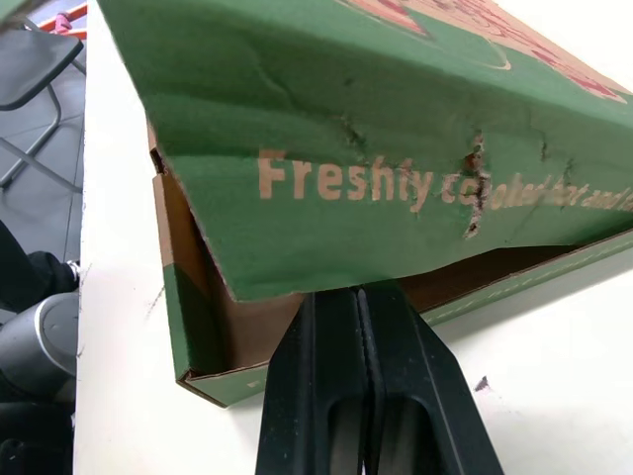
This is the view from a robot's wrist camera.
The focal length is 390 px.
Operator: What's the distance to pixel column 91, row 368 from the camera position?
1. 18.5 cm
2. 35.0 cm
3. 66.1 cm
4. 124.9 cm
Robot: 1. 18.5 cm
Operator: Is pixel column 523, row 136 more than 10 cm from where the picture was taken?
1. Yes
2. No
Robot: 2. No
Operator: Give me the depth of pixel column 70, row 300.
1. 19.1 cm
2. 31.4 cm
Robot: 2. 31.4 cm
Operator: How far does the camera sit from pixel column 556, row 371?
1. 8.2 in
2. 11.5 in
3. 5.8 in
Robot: 3. 5.8 in
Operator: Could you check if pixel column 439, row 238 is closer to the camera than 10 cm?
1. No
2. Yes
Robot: 2. Yes
